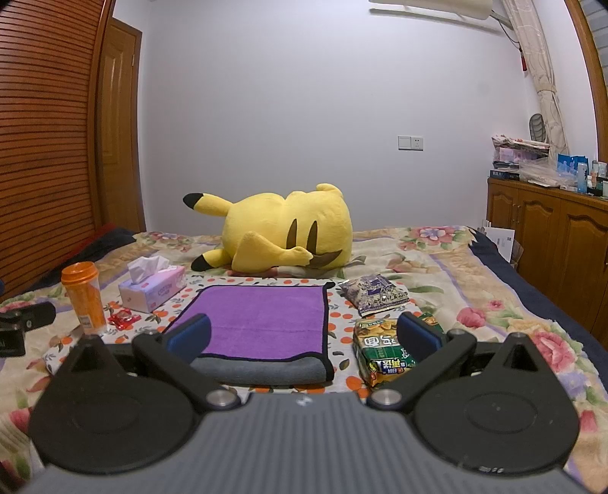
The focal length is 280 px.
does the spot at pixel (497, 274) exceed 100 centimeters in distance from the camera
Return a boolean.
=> false
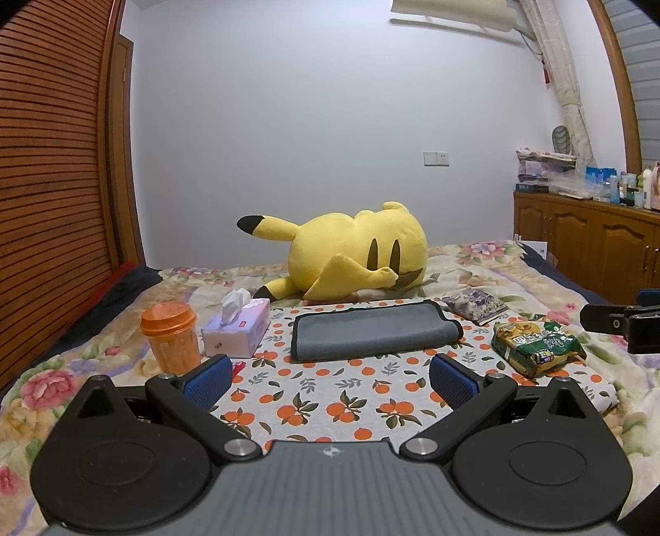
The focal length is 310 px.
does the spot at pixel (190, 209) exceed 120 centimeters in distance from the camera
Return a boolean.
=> true
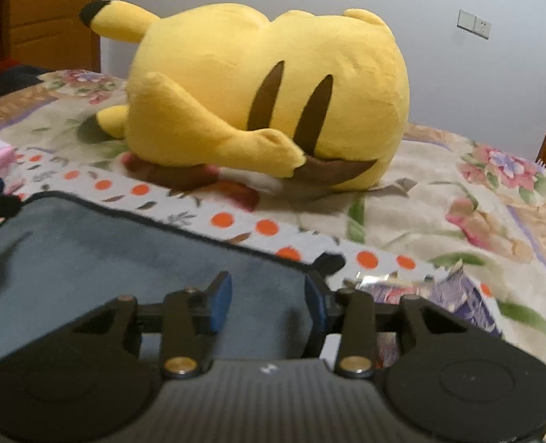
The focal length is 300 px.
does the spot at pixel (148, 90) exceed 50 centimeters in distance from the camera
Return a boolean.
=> false
